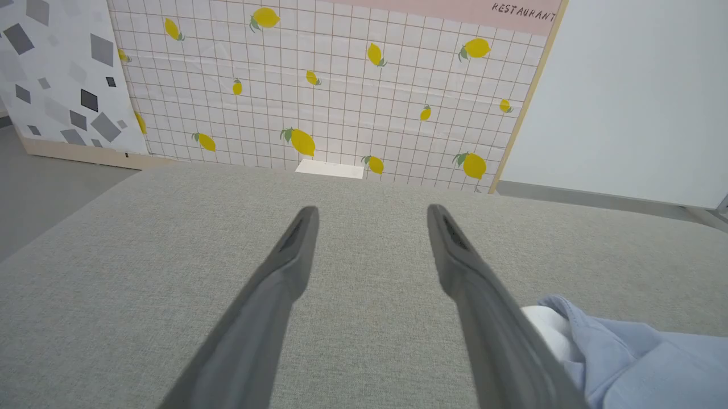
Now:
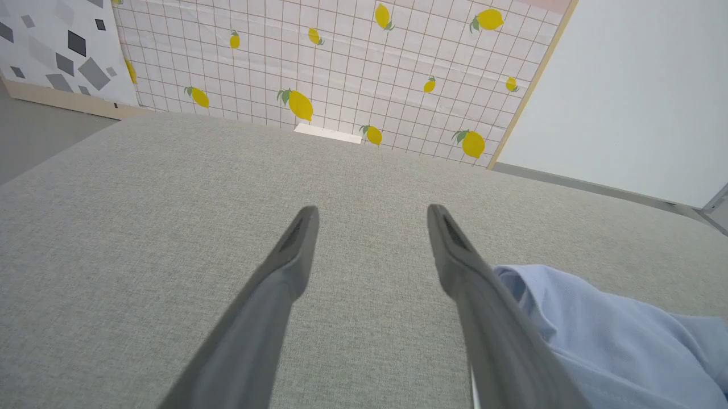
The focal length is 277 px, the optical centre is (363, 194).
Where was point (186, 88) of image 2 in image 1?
[193, 135]
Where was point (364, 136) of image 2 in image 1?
[367, 166]
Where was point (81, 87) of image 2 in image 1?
[93, 140]
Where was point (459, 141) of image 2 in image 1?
[460, 163]
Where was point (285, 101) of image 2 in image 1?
[288, 139]
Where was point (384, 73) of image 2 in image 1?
[380, 106]
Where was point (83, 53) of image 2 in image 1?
[95, 109]
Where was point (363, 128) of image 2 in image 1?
[364, 159]
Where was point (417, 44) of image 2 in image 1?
[409, 77]
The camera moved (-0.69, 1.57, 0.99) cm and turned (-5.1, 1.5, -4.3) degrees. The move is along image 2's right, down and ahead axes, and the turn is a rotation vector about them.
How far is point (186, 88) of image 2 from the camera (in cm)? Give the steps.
Match in image 1: (193, 135)
Lens distortion: small
With the camera's turn undone = (193, 135) rotated by (5.1, -1.5, 4.3) degrees = (184, 94)
Parallax in y = 94 − 88 = 6 px, too small to triangulate
Estimated depth ≈ 88.5 cm
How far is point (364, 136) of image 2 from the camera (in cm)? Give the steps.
Match in image 1: (367, 166)
Lens distortion: small
With the camera's turn undone = (367, 166) rotated by (5.1, -1.5, 4.3) degrees = (363, 141)
Parallax in y = 141 − 136 = 5 px, too small to triangulate
Estimated depth ≈ 93.0 cm
